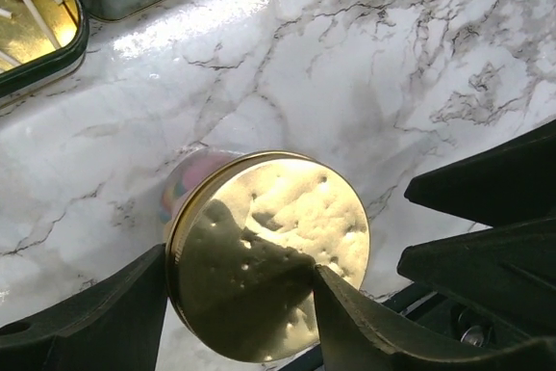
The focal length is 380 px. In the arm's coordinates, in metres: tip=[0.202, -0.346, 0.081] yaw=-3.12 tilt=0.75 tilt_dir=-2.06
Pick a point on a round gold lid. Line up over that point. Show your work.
Round gold lid: at (276, 214)
Going straight down, the gripper lands at: (242, 275)
Gap right in the image ~ 0.010 m
Gap up in the image ~ 0.027 m
Image right, in the arm's axes = (cos(yaw), sin(yaw)) = (cos(-3.12), sin(-3.12)) = (-1.000, -0.022)
Image up, in the arm's axes = (-sin(yaw), cos(yaw)) = (0.022, -1.000)
Move = gap right * image right + gap up * image up = 0.010 * (-1.000, -0.022) + 0.027 * (0.022, -1.000) = (-0.009, -0.027) m
New position = tip + move = (0.202, -0.346) + (-0.009, -0.027) = (0.193, -0.373) m
Length of the move = sqrt((-0.009)**2 + (-0.027)**2) = 0.028 m
Lined up already (within 0.02 m)? 0.028 >= 0.02, so no
